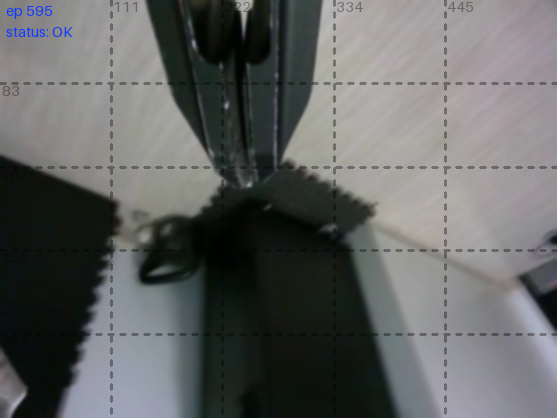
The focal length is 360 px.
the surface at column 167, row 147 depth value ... 986 mm
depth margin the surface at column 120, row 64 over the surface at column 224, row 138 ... 756 mm
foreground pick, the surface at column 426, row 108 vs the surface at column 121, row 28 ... the surface at column 121, row 28
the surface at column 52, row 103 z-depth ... 861 mm
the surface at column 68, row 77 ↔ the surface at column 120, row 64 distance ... 122 mm
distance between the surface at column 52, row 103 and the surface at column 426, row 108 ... 990 mm
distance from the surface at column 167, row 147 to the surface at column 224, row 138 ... 965 mm
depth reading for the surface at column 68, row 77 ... 828 mm
